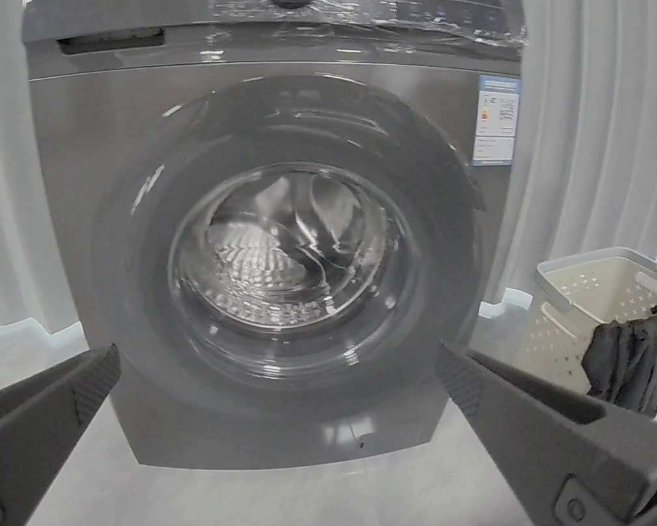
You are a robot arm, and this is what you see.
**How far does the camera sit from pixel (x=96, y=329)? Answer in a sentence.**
Its depth is about 16.1 inches.

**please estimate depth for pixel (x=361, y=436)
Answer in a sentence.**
It's 25.0 inches away.

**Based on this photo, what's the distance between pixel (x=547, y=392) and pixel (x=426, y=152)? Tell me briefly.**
Roughly 12.1 inches in a straight line.

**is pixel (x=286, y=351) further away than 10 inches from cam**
Yes

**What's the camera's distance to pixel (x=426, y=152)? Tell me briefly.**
Estimated at 13.5 inches.

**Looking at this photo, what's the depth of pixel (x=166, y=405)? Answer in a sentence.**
I'd say 19.7 inches.

